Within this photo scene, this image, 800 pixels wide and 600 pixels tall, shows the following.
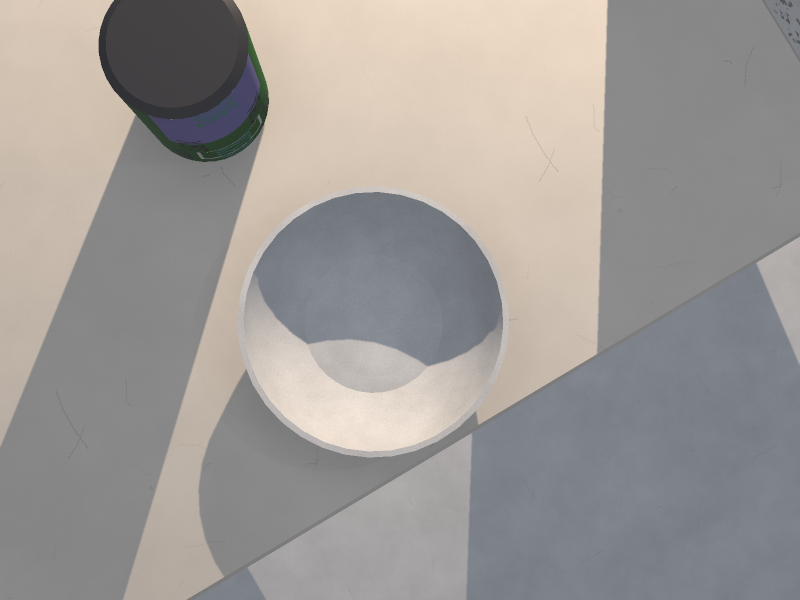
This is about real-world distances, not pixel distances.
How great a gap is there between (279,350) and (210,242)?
0.232ft

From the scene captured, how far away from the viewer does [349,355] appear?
668 millimetres

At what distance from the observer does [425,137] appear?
68.0cm

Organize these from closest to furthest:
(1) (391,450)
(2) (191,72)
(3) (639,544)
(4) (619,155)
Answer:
(2) (191,72), (1) (391,450), (4) (619,155), (3) (639,544)

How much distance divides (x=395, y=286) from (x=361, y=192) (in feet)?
0.193

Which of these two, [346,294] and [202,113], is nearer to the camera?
[202,113]

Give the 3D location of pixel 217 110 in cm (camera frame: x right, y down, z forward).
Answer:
(-8.2, -8.5, 56.9)

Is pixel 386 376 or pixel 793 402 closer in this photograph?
pixel 386 376

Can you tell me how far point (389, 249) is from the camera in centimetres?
67.0

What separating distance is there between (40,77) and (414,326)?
23.9 centimetres

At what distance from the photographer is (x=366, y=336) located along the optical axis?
2.195ft

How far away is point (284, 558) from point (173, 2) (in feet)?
3.250

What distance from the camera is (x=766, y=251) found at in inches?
26.80

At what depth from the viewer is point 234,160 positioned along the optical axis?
67.7cm

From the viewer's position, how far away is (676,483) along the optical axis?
1.467m

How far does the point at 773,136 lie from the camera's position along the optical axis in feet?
2.246

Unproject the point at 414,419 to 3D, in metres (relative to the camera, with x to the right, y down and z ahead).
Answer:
(0.007, 0.061, 0.652)
